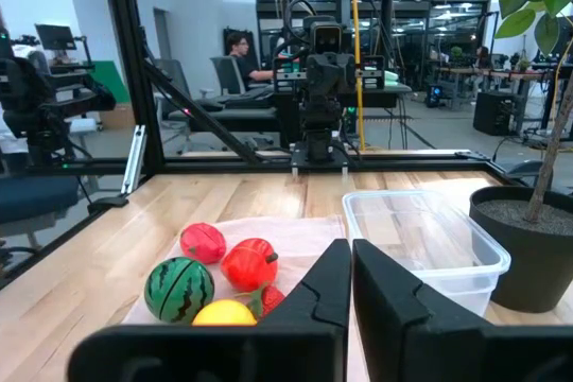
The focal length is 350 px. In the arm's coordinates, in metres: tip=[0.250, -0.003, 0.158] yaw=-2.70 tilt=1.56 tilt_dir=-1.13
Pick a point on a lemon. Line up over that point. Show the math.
Lemon: pixel (226, 312)
Going straight down, the gripper lands: below the image
Error right in the image ≈ -0.090 m
Error up in the image ≈ 0.135 m
Image right, in the arm's axes = (cos(yaw), sin(yaw)) = (cos(-2.70), sin(-2.70)) = (-0.904, -0.427)
Image up, in the arm's axes = (-sin(yaw), cos(yaw)) = (0.427, -0.904)
Move = error right × image right + error up × image up = -0.090 × (-0.904, -0.427) + 0.135 × (0.427, -0.904) = (0.139, -0.084) m
Target = tip + move = (0.250, -0.003) + (0.139, -0.084) = (0.389, -0.087) m
Distance to move = √(0.139² + (-0.084)²) = 0.162 m
Lined up to begin with (within 0.02 m)? 0.162 ≥ 0.02, so no
